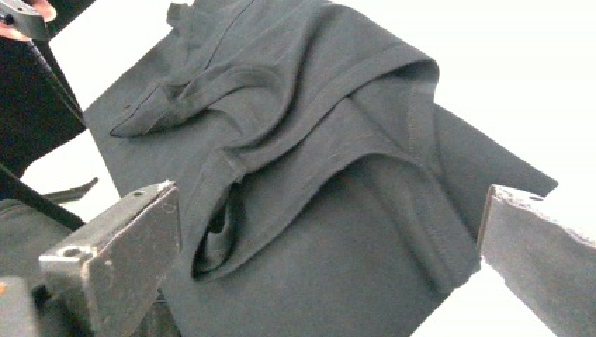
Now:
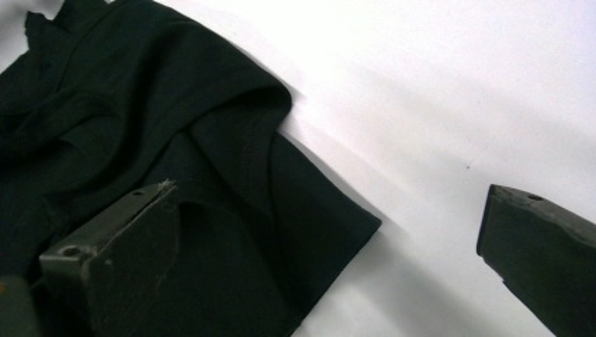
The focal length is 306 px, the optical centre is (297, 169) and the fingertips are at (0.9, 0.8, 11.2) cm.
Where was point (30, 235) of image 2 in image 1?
[216, 179]
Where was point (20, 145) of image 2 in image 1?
[181, 110]
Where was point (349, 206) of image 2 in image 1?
[524, 167]
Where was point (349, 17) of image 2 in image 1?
out of view
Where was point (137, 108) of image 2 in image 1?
[298, 77]
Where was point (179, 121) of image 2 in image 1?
[345, 88]
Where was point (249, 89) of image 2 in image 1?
[409, 61]
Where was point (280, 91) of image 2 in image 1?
[433, 65]
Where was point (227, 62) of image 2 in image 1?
[382, 38]
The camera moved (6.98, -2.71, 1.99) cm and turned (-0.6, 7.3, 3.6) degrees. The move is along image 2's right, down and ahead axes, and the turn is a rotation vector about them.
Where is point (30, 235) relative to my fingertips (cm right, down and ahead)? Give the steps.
Same point in image 1: (216, 179)
Lens distortion: small
With the camera's turn undone = (216, 179) rotated by (0.6, -7.3, -3.6) degrees = (173, 183)
Disparity in x = 173 - 30 = 143 px
Pixels from centre = 173 - 297 = -124 px
Depth = (focal length * move right - pixels from centre * move ahead) / disparity = (306 * 6.98 - (-124) * 1.99) / 143 = (2135.88 - (-246.76)) / 143 = 2382.64 / 143 = 16.7 cm
Right of the camera = (x - centre x) * depth / focal length = (30 - 297) * 16.7 / 306 = -14.6 cm
Down from the camera = (y - centre y) * depth / focal length = (235 - 169) * 16.7 / 306 = 3.6 cm
Offset = (right, down, depth) - fingertips = (-14.6, 3.6, 16.7) - (0.9, 0.8, 11.2) = (-15.5, 2.8, 5.5) cm
Between the fingers? no
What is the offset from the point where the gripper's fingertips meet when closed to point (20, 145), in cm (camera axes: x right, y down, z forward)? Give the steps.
Same point in image 1: (181, 110)
Lens distortion: small
With the camera's turn undone = (181, 110) rotated by (0.6, -7.3, -3.6) degrees = (130, 112)
Disparity in x = 130 - 20 = 110 px
Pixels from centre = 130 - 297 = -167 px
Depth = (focal length * move right - pixels from centre * move ahead) / disparity = (306 * 6.98 - (-167) * 1.99) / 110 = (2135.88 - (-332.33)) / 110 = 2468.21 / 110 = 22.4 cm
Right of the camera: about -20.5 cm
Down from the camera: about -1.8 cm
Offset = (right, down, depth) - fingertips = (-20.5, -1.8, 22.4) - (0.9, 0.8, 11.2) = (-21.4, -2.6, 11.2) cm
Between the fingers? no
